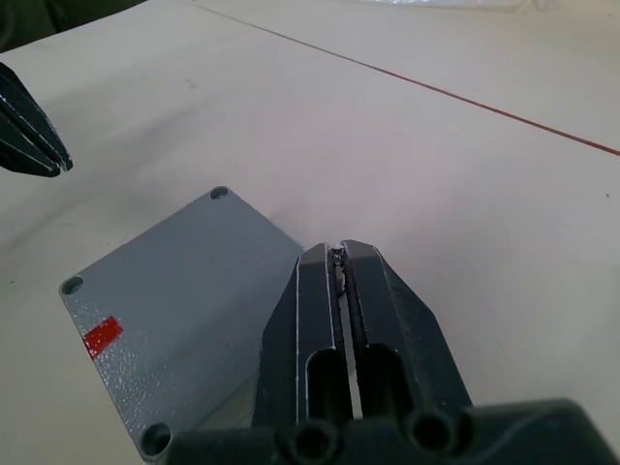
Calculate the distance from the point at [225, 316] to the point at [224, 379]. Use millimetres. 18
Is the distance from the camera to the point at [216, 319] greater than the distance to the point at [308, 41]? No.
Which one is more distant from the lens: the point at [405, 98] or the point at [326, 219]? point at [405, 98]
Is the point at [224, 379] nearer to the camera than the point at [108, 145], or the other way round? point at [224, 379]
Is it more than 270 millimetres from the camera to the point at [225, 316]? No.
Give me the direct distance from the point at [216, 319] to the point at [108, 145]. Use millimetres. 219
